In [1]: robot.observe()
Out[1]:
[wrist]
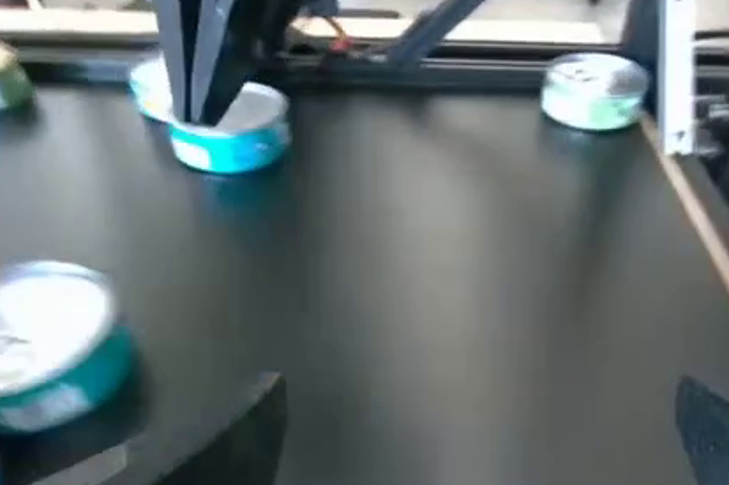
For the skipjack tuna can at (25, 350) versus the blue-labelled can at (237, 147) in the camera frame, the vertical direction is down.
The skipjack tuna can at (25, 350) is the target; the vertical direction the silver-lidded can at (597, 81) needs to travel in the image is down.
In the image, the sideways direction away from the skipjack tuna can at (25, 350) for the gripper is right.
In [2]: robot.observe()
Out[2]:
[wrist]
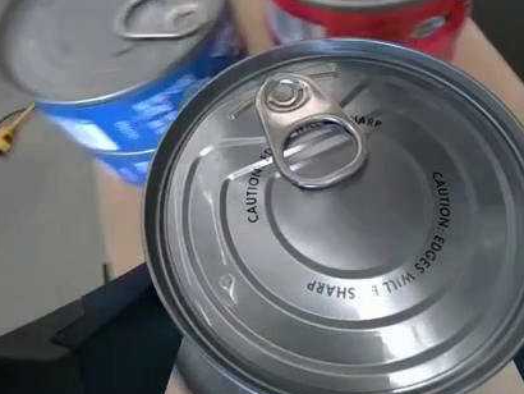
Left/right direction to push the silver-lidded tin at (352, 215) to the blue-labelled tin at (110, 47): left.
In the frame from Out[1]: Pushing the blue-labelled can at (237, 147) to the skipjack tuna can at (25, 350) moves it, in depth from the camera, closer
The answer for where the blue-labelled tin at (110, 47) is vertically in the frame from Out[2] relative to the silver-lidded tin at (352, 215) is up.
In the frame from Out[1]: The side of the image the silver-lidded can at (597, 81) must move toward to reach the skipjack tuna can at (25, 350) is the left.
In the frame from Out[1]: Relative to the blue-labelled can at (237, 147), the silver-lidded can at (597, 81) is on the right in the image.
